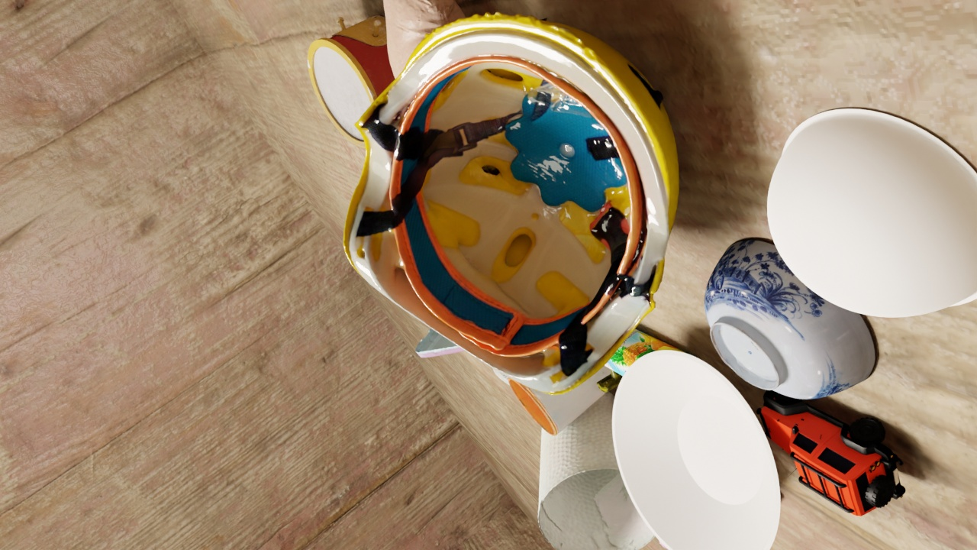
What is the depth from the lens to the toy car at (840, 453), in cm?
46.2
